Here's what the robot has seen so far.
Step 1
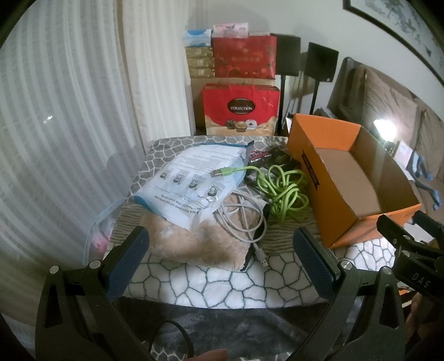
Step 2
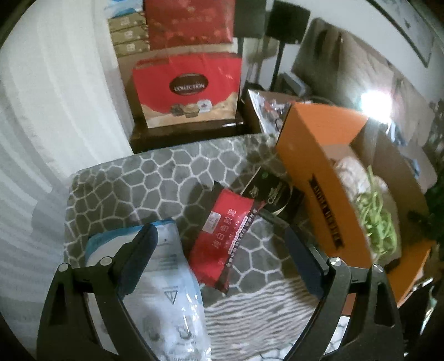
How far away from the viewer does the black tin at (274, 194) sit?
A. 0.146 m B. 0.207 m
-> B.
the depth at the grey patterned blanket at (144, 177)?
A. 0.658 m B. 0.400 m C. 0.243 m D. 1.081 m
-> C.
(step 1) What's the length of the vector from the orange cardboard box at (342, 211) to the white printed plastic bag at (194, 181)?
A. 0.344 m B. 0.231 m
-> B.
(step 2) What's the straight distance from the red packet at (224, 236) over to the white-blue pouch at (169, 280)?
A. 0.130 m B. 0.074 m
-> B.
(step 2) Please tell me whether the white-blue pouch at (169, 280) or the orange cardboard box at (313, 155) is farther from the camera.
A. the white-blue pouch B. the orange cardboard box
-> B.
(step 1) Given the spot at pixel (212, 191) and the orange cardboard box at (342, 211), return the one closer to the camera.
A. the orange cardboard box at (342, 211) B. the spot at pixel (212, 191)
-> A.
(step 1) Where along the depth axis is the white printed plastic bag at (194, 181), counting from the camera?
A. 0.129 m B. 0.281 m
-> B.
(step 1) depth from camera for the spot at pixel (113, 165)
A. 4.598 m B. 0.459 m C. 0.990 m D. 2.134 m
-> B.
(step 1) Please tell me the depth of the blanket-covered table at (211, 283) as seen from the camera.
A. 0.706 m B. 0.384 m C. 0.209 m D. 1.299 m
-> C.
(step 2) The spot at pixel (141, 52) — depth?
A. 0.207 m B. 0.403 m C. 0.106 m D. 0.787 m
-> B.
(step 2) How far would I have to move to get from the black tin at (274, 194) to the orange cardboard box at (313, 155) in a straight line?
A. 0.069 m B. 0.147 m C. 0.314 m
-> A.
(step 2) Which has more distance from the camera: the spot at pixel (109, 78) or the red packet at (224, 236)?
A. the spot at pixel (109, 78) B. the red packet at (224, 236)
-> A.
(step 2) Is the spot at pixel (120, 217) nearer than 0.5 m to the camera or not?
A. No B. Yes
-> B.
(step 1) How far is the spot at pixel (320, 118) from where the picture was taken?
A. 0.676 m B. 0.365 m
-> B.
